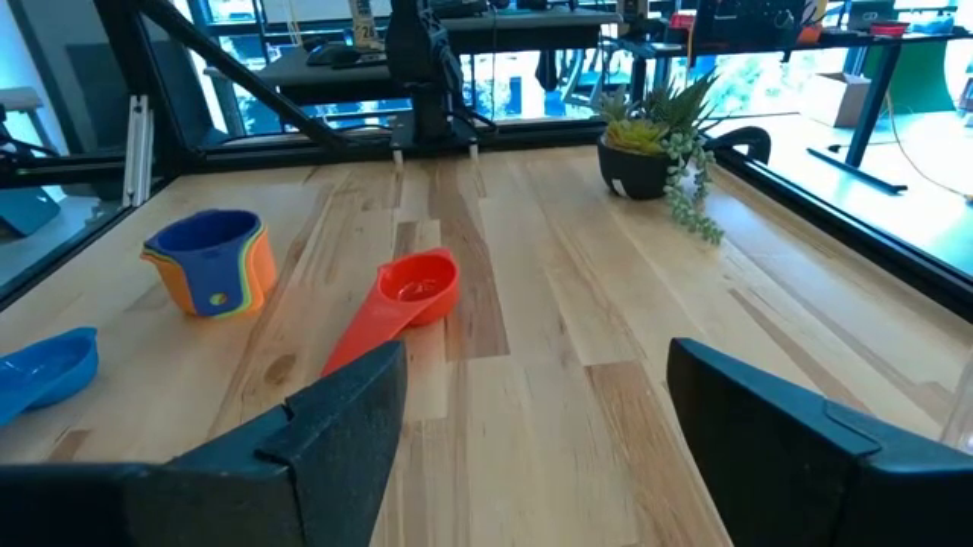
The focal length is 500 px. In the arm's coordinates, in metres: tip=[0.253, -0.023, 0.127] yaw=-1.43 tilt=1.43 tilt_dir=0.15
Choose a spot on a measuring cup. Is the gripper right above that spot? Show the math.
Measuring cup: pixel (414, 295)
Spot straight below the gripper: below the image
Gap right in the image ≈ -0.077 m
Gap up in the image ≈ 0.233 m
Image right, in the arm's axes = (cos(yaw), sin(yaw)) = (cos(-1.43), sin(-1.43)) = (0.140, -0.990)
Image up, in the arm's axes = (-sin(yaw), cos(yaw)) = (0.990, 0.140)
Move = gap right × image right + gap up × image up = -0.077 × (0.140, -0.990) + 0.233 × (0.990, 0.140) = (0.220, 0.109) m
Goal = tip + move = (0.253, -0.023) + (0.220, 0.109) = (0.473, 0.086) m
Length of the move = √(0.220² + 0.109²) = 0.246 m
Lined up (within 0.02 m)? 0.246 ≥ 0.02, so no
